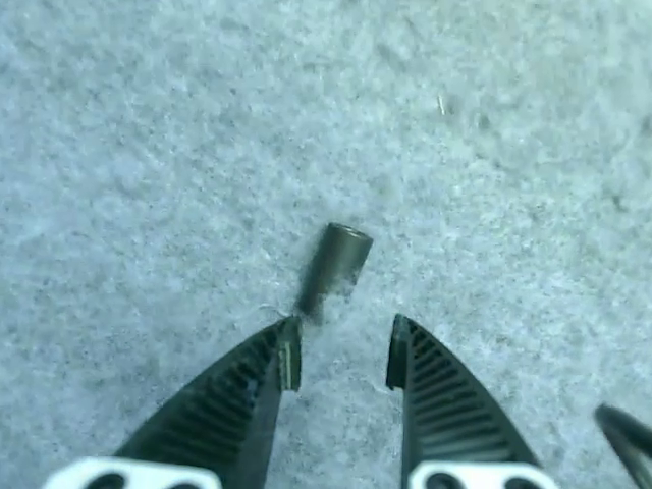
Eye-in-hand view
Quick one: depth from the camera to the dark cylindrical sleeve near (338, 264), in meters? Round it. The depth is 0.17 meters.
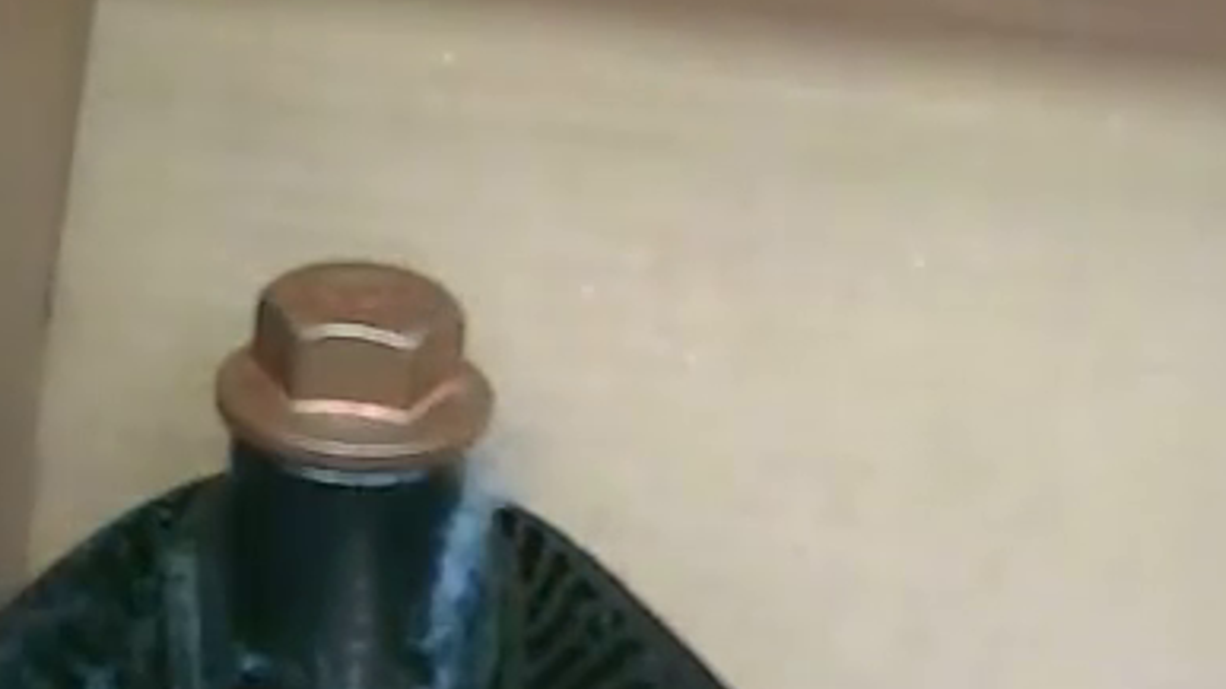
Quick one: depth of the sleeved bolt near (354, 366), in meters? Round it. The depth is 0.10 meters.
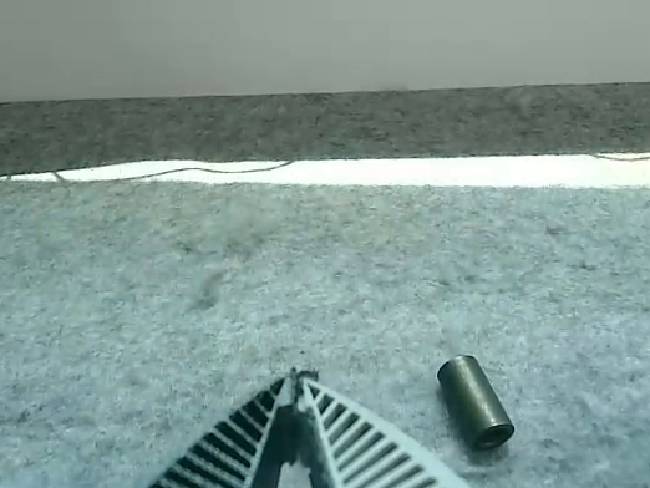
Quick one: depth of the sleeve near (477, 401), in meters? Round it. The depth is 0.22 meters.
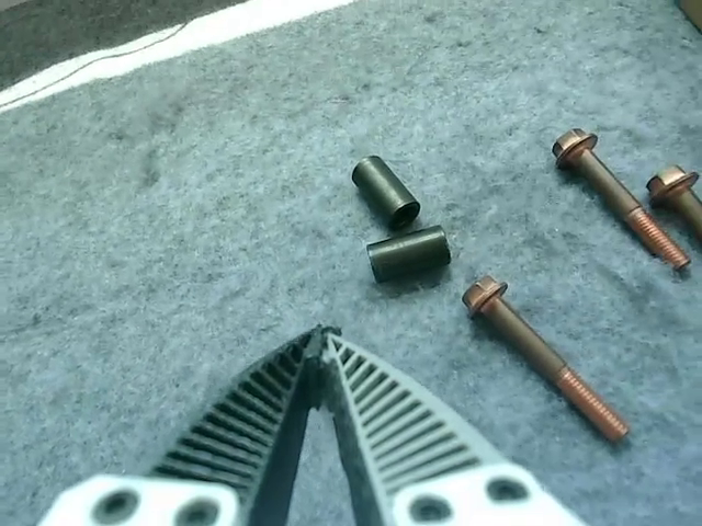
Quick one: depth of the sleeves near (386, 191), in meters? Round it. The depth is 0.23 meters.
